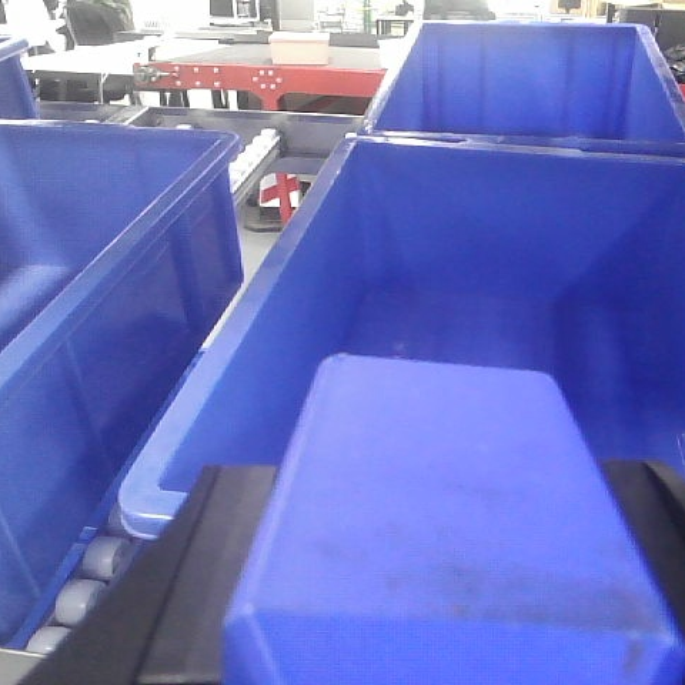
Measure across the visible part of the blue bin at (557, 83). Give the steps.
Actual size ≈ 35.2 cm
Edges: (388, 71), (680, 92)
Size in the image = √((680 - 388)² + (92 - 71)²) = 293 px
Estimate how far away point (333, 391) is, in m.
0.097
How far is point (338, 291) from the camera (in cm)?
66.6
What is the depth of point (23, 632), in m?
0.463
